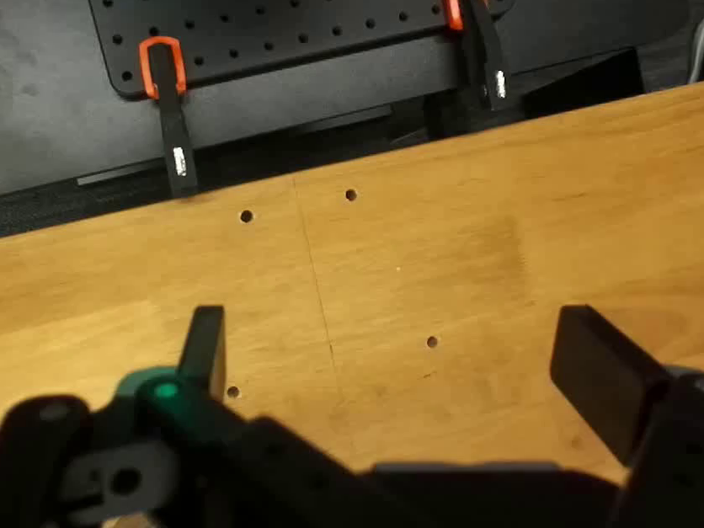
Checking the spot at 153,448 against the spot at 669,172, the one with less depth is the spot at 153,448.
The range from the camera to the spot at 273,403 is 0.470 m.
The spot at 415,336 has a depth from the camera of 0.493 m.
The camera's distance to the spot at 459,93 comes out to 0.507 m.
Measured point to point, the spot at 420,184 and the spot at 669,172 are 0.211 m apart.
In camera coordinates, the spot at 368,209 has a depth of 0.480 m.
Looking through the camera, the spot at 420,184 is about 0.489 m away.
